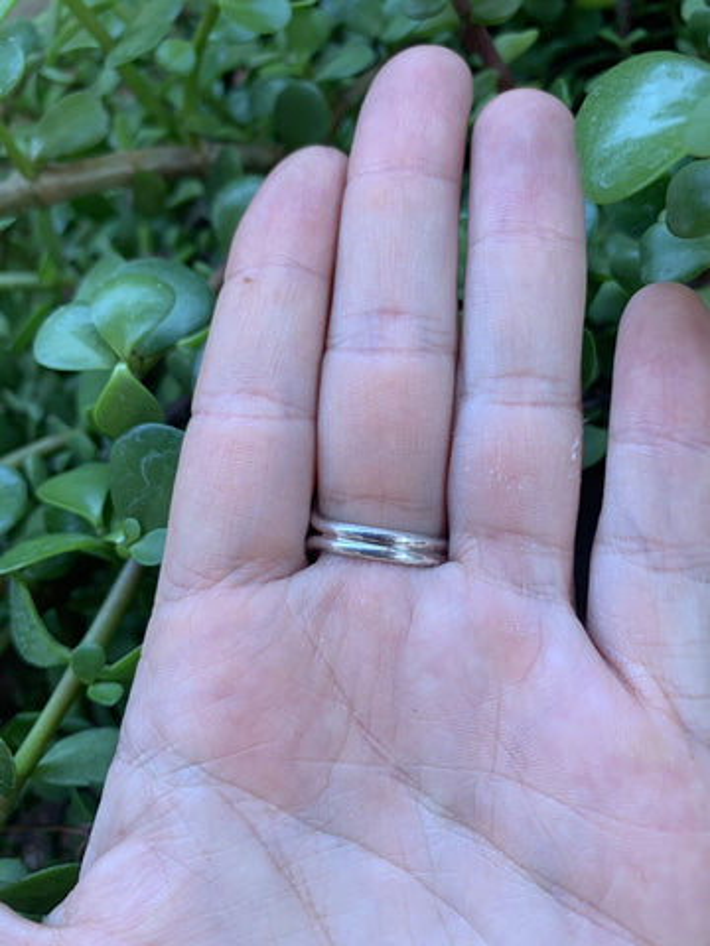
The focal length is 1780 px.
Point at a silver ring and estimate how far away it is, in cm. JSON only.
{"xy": [375, 542], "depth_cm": 28.1}
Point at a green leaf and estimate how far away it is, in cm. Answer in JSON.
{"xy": [144, 473], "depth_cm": 28.6}
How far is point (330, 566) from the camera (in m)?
0.281
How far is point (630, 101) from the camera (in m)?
0.246
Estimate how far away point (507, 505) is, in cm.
27.8
